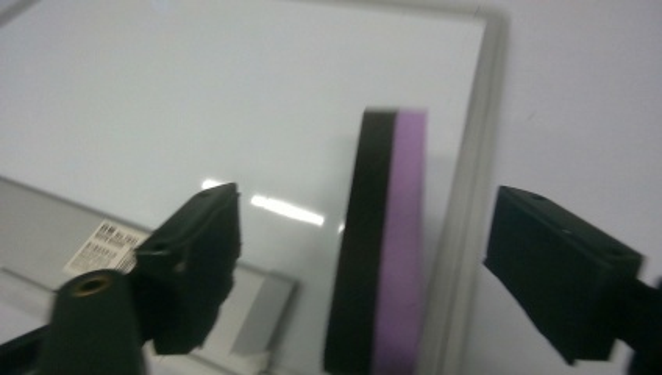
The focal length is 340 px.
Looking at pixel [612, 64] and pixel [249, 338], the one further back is pixel [612, 64].
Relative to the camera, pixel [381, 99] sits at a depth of 8.9in.
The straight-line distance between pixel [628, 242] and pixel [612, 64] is 5.5in.
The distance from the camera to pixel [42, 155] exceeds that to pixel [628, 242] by 2.2in.
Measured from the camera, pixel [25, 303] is 6.8in away.
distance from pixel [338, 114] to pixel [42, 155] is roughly 7.8in
